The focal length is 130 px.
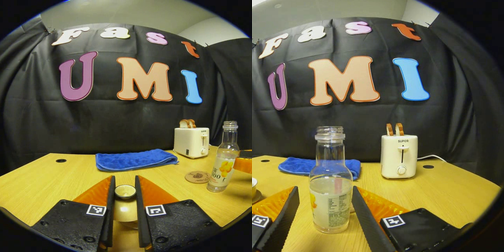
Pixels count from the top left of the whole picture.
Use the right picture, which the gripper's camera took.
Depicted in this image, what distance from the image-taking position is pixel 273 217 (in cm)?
4.6

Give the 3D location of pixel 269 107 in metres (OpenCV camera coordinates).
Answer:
(-0.688, -0.163, 0.580)

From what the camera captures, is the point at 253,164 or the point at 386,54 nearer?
the point at 253,164

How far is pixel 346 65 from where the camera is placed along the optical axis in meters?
0.61

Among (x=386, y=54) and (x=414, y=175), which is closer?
(x=414, y=175)

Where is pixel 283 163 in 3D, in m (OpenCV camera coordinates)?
(-0.382, 0.182, 0.388)

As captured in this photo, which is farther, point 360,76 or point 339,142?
point 360,76

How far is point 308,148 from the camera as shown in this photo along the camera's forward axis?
23.83 inches

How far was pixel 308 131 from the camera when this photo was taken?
1.975 ft

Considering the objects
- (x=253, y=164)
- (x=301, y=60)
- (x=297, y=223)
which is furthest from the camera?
(x=301, y=60)

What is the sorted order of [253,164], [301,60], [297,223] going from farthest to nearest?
[301,60] > [253,164] > [297,223]

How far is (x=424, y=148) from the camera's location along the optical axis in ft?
2.13

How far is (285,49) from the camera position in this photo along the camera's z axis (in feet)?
2.00

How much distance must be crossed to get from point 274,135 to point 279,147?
9.4 cm

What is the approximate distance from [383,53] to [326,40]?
1.315 ft

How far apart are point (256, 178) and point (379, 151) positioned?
57.0 cm

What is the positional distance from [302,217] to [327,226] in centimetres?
8.7

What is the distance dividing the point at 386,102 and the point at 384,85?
104mm

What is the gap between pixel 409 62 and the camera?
644 mm

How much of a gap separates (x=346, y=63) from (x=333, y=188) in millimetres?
695

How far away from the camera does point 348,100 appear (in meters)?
0.61

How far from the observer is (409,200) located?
0.26 metres

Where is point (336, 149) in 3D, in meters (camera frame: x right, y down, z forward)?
(-0.048, 0.032, 0.139)
